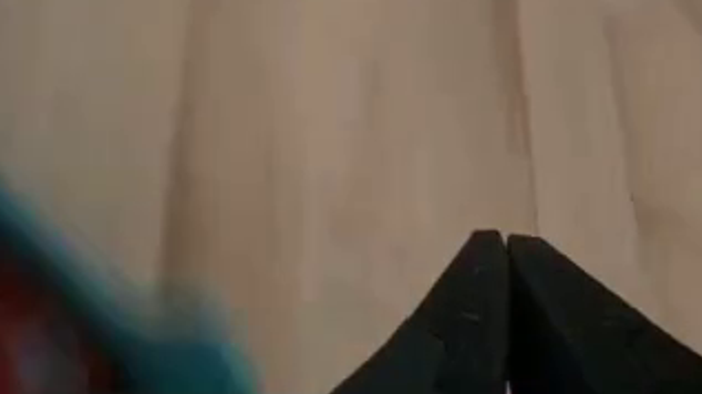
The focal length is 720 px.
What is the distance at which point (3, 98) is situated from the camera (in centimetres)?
25.6

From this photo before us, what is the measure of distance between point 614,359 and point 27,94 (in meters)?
0.240

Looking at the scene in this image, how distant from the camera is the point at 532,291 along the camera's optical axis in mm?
83

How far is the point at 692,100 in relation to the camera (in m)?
0.335

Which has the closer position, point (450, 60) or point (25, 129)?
point (25, 129)

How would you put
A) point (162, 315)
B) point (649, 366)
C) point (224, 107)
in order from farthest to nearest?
point (224, 107) > point (162, 315) > point (649, 366)

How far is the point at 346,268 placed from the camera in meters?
0.261

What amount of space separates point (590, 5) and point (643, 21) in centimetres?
3.1

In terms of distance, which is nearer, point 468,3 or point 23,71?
point 23,71

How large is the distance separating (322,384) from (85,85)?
0.133 m

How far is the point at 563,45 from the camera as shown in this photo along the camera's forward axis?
1.075ft

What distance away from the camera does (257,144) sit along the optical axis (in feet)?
0.892

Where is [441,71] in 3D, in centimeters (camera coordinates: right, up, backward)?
(4.0, 5.4, -30.5)

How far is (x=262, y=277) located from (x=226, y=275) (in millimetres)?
12

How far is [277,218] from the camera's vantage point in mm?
263

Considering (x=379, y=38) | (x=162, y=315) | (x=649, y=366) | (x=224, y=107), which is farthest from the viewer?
(x=379, y=38)

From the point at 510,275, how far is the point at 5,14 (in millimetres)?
241

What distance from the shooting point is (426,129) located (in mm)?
292

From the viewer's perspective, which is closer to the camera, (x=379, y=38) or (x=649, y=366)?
(x=649, y=366)

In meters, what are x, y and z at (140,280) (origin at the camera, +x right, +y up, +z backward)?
(-0.066, -0.026, -0.244)

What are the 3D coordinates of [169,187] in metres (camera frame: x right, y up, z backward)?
(-0.061, 0.004, -0.258)

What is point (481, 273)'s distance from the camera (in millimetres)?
89

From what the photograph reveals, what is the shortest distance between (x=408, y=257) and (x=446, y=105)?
0.232ft
